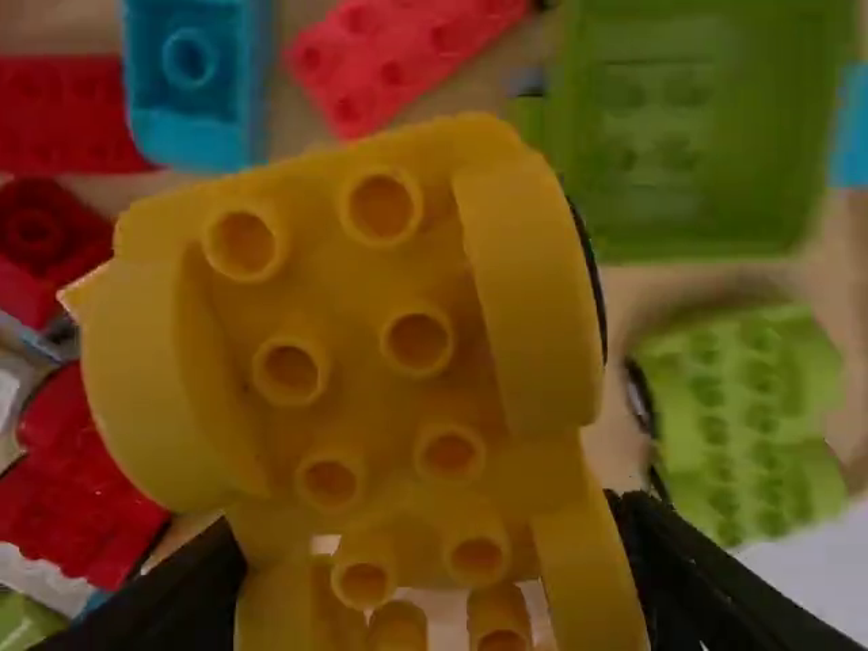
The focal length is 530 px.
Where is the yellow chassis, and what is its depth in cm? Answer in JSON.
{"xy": [364, 290], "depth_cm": 6.4}
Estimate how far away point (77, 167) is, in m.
0.16
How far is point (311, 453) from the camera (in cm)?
6.8
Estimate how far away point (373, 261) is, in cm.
6.4
